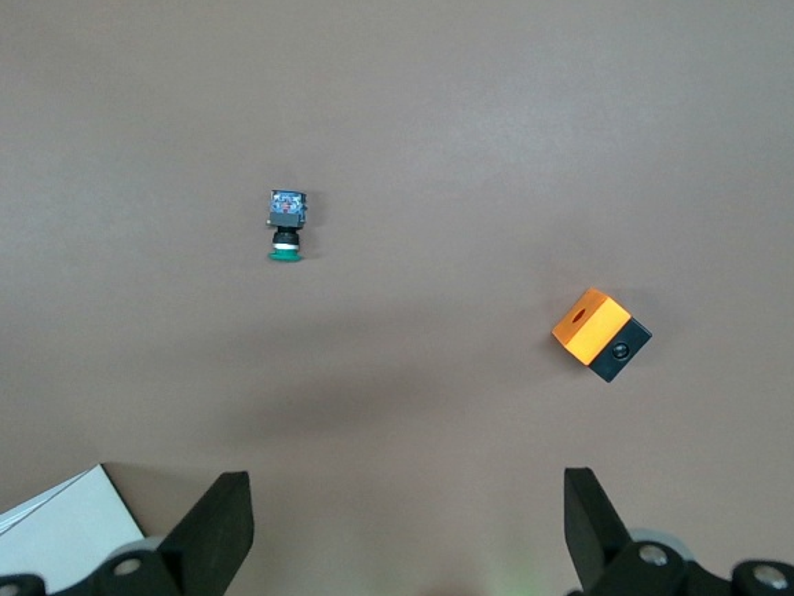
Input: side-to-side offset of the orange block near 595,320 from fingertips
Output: 17.6 centimeters right, more or less.
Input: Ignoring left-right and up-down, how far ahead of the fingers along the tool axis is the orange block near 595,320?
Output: The orange block near 595,320: 40.1 centimeters.
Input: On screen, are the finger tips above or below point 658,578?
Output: In the image, the finger tips are above point 658,578.
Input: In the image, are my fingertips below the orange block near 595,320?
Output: Yes.
